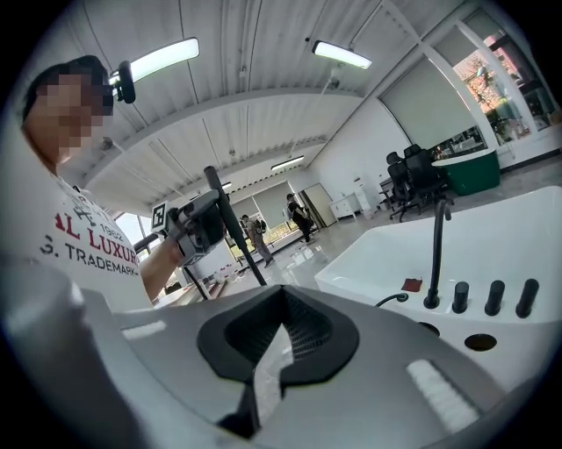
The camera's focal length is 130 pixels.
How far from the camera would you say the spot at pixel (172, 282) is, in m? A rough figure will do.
Roughly 3.81m from the viewpoint.
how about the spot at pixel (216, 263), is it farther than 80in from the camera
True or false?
True
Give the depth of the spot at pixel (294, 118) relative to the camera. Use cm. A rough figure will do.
Approximately 242cm.
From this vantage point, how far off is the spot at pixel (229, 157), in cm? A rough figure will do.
About 268cm from the camera.
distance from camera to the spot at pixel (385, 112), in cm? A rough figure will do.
It's about 205cm away.
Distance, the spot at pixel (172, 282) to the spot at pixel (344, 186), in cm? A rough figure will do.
Somewhere around 721cm.
